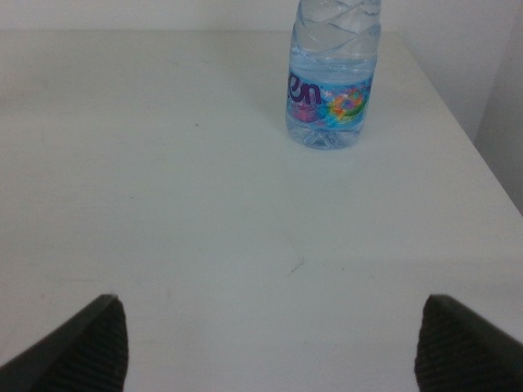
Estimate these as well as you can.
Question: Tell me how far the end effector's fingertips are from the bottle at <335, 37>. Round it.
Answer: 27 cm.

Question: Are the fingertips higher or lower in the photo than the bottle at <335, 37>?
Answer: Lower.

